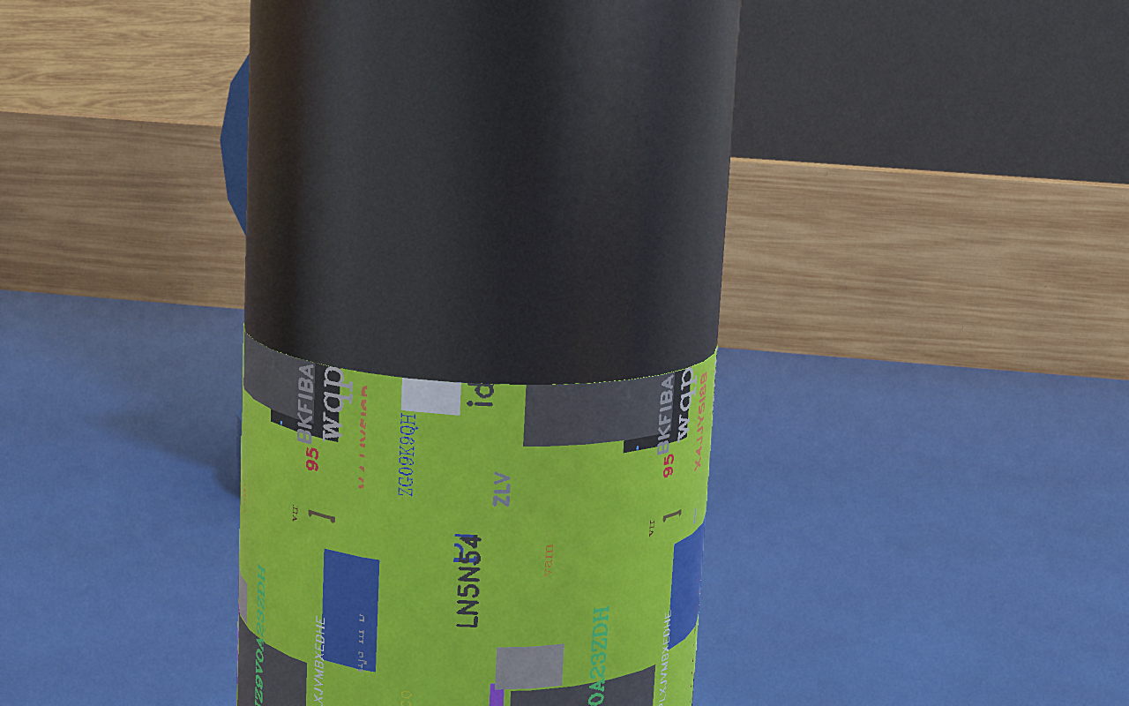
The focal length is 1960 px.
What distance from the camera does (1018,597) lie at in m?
0.717

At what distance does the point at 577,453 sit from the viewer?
331 millimetres

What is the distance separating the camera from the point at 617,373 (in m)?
0.332

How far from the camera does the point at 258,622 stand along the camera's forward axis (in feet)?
1.164

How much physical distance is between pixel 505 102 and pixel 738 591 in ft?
1.371

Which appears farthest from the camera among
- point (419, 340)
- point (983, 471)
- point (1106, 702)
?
point (983, 471)

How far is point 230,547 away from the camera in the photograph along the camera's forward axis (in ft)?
2.380

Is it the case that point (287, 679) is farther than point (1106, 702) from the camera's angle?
No

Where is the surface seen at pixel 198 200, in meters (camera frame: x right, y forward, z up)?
(-0.216, 1.155, 0.090)

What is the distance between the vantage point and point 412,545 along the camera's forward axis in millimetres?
331

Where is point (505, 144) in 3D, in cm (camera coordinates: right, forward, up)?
(-0.9, 31.6, 3.4)

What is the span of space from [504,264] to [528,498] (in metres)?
0.040

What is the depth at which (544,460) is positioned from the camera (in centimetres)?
32.9

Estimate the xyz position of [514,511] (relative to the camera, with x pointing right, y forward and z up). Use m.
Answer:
(-0.008, 0.330, -0.027)

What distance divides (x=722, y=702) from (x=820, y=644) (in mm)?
66

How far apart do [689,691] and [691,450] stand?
5.0 centimetres

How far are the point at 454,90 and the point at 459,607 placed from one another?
87 mm

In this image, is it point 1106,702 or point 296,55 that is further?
point 1106,702

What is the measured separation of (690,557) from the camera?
35.8 cm

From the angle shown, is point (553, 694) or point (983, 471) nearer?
point (553, 694)

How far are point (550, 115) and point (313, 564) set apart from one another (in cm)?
8.9

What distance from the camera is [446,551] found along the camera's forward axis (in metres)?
0.331

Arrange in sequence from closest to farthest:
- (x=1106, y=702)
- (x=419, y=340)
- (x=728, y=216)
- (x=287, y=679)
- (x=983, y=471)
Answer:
(x=419, y=340) < (x=287, y=679) < (x=1106, y=702) < (x=983, y=471) < (x=728, y=216)
